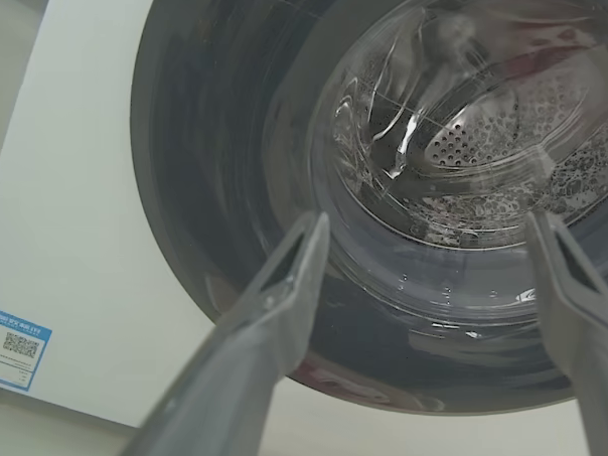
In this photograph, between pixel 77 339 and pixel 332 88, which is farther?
pixel 77 339

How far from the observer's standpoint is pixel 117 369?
0.511 meters

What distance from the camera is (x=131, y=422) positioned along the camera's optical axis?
565 mm

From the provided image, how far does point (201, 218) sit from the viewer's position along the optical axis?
361 mm

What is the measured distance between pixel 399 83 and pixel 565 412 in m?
0.386

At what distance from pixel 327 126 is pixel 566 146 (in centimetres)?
19.3

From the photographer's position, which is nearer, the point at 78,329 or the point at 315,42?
the point at 315,42

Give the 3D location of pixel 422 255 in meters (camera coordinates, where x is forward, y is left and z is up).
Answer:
(0.432, -0.106, -0.025)

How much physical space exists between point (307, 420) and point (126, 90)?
1.208ft

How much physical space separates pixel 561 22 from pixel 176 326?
0.390 meters

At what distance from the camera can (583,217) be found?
0.396m

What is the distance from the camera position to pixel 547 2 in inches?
10.79

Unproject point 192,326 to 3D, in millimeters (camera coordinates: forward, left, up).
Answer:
(455, 91, -84)

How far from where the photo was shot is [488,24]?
297mm

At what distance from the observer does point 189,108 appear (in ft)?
1.033

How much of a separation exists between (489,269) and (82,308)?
0.357 meters

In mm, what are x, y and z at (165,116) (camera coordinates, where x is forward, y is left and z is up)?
(318, 80, 68)

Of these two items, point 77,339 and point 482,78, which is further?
point 77,339

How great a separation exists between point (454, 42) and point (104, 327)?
1.244 ft

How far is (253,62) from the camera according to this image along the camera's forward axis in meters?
0.298

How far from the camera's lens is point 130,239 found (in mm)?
407
